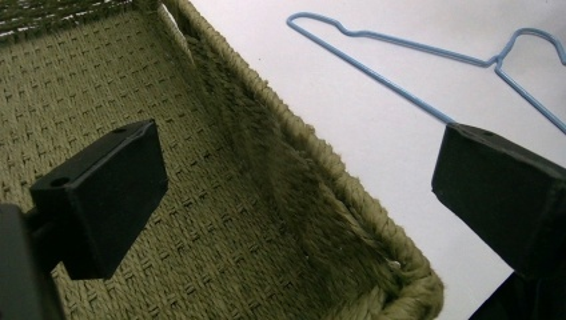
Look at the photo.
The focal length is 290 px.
Point to a woven green basket, then give the depth in inches. (Use "unknown" if it's out of view.)
Answer: [200, 200], 7.9 inches
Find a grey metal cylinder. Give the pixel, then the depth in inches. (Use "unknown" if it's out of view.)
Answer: unknown
